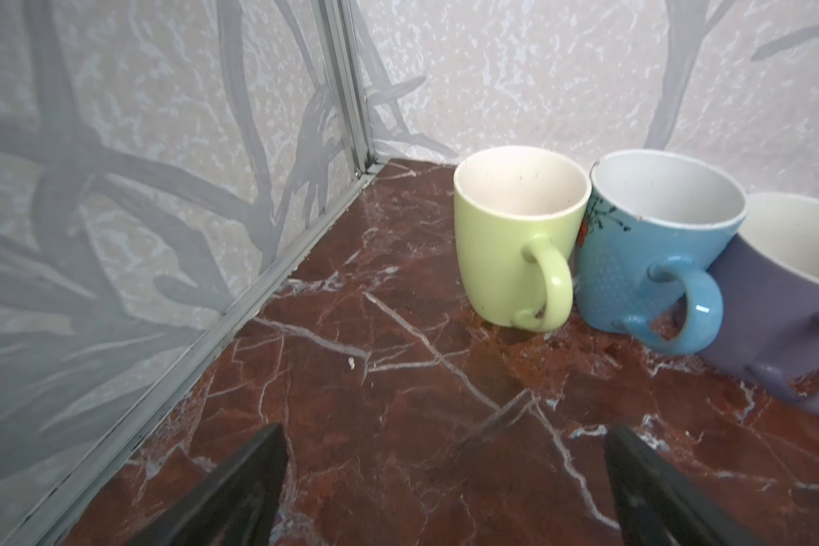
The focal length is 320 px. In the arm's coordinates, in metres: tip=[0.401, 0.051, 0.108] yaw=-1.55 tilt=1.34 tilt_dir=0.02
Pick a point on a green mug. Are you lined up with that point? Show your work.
Green mug: at (511, 237)
Where the gripper would land if lowered straight down: (453, 529)
Gap right in the picture: about 0.035 m
Gap up in the picture: about 0.098 m
Picture right, in the arm's axes = (cos(yaw), sin(yaw)) = (cos(-1.55), sin(-1.55)) = (0.021, -1.000)
Picture up, in the arm's axes = (-sin(yaw), cos(yaw)) = (1.000, 0.021)
Move = gap right * picture right + gap up * picture up = 0.035 * (0.021, -1.000) + 0.098 * (1.000, 0.021) = (0.099, -0.033) m
Goal = tip + move = (0.401, 0.051) + (0.099, -0.033) = (0.500, 0.018) m
Length of the move = sqrt(0.099^2 + (-0.033)^2) = 0.104 m
Lined up (within 0.02 m)? 0.104 >= 0.02, so no
